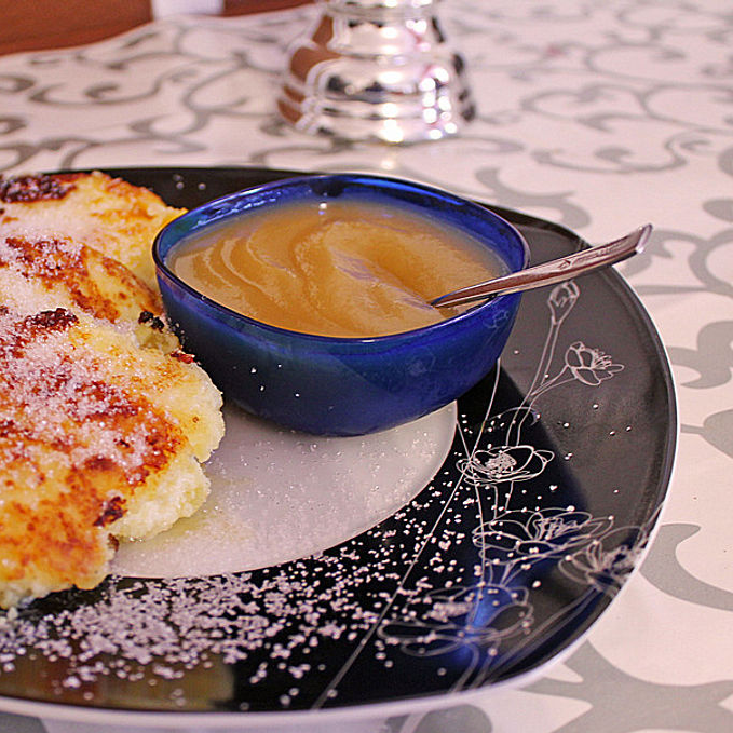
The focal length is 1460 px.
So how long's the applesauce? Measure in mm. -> 103
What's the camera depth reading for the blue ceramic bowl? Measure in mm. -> 407
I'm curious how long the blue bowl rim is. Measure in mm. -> 107
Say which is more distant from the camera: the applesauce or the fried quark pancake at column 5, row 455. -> applesauce
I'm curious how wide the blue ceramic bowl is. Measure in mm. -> 98
